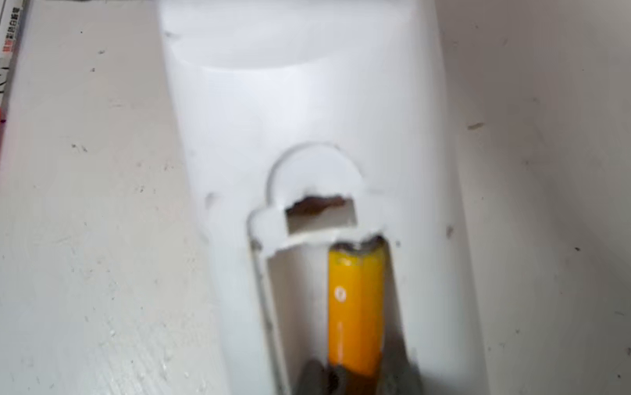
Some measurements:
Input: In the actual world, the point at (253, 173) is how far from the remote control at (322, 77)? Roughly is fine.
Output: around 0.02 metres
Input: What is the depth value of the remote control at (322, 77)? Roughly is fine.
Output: around 0.08 metres
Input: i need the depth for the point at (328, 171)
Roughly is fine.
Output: around 0.09 metres
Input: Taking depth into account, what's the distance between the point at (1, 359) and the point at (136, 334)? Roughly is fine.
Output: around 0.06 metres
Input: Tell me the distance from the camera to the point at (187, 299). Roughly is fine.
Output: around 0.26 metres
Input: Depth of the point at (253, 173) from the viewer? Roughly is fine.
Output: around 0.09 metres
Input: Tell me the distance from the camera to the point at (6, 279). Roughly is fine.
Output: around 0.27 metres
